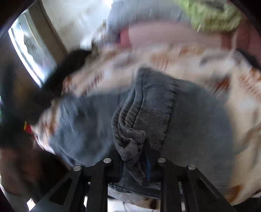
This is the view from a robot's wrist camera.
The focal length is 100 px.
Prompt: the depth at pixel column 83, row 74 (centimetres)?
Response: Estimated at 41.6 cm.

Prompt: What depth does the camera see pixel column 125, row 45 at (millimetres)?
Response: It's roughly 588 mm from the lens.

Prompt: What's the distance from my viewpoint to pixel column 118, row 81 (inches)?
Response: Roughly 11.6 in.

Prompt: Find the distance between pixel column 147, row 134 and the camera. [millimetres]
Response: Close to 109 mm.

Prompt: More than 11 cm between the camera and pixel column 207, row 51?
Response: Yes.

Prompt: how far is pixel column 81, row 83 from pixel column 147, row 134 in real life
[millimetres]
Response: approx 391 mm

